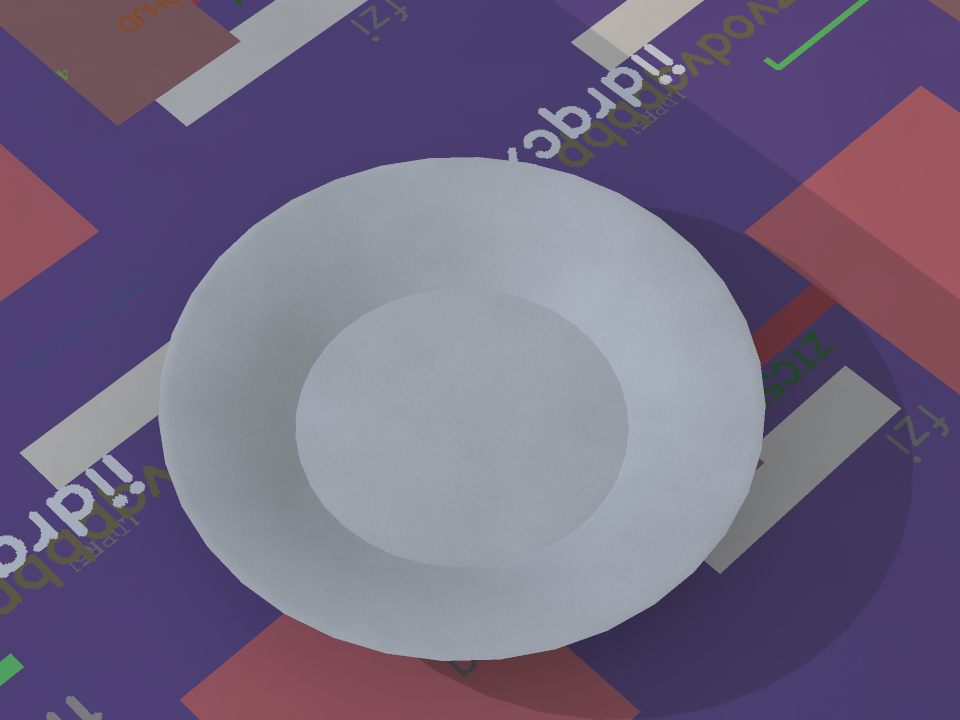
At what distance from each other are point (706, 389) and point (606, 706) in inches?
3.55

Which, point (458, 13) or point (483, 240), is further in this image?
point (458, 13)

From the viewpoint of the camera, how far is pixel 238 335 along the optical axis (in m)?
0.613

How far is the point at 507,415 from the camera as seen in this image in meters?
0.611

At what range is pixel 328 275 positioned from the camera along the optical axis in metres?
0.628

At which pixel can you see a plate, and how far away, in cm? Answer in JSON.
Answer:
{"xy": [461, 409], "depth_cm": 61.2}

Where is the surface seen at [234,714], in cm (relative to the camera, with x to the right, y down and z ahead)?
(-6.0, 8.6, 56.5)

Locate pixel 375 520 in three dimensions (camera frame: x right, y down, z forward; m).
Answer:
(-0.027, 0.041, 0.592)

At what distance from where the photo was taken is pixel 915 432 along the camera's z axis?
61.3 cm

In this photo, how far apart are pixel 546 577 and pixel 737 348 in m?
0.082

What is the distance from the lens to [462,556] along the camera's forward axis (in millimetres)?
586

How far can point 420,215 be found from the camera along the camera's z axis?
2.089 feet

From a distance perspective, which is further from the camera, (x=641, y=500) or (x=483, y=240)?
(x=483, y=240)

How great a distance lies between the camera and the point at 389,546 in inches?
23.13

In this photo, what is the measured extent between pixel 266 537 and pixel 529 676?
74 millimetres

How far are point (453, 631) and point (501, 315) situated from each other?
0.105m

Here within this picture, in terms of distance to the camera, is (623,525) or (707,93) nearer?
(623,525)

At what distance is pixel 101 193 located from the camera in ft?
2.157
